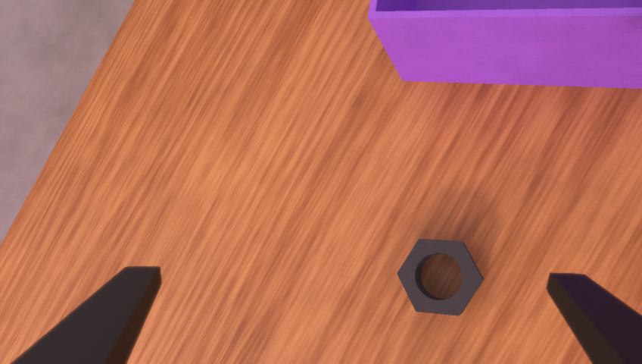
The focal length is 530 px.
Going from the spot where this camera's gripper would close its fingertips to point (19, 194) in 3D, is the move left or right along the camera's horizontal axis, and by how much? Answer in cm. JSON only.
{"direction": "left", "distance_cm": 38.1}

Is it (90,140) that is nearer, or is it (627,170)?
(627,170)

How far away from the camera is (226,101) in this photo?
30.4 centimetres

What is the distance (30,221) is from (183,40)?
15.1 cm

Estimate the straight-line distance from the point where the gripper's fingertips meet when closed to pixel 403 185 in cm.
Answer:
14.3

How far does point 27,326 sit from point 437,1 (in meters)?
0.30

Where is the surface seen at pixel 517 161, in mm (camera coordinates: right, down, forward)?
(91, -10, 246)

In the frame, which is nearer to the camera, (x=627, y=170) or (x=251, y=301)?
(x=627, y=170)

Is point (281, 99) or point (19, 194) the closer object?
point (281, 99)

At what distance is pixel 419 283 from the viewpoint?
0.24 meters

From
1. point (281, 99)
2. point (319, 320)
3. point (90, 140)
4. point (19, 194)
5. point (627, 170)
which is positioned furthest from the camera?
point (19, 194)

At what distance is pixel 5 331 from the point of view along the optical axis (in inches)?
13.01

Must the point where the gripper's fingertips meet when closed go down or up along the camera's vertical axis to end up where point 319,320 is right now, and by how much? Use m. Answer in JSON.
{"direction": "down", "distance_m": 0.047}

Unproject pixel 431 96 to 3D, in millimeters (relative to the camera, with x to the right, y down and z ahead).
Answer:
(55, -42, 264)

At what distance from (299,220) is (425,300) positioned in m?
0.08

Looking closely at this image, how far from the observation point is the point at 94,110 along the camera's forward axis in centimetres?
33.5

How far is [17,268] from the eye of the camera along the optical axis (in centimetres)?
33.5

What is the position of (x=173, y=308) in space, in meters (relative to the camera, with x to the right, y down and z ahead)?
(-0.081, 0.070, 0.293)

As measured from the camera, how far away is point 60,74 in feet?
2.05

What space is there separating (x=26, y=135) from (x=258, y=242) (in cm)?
47.3

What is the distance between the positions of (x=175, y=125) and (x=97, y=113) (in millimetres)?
60

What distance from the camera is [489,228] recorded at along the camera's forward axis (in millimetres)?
245

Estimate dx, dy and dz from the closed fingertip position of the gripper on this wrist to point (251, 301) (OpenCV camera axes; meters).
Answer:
(-0.045, 0.040, 0.155)

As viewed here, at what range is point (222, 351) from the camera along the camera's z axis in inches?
11.01

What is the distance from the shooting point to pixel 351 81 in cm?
28.0

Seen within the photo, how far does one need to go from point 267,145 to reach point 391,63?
0.259ft

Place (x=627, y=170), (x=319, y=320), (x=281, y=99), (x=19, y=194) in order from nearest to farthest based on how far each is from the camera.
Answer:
(x=627, y=170)
(x=319, y=320)
(x=281, y=99)
(x=19, y=194)
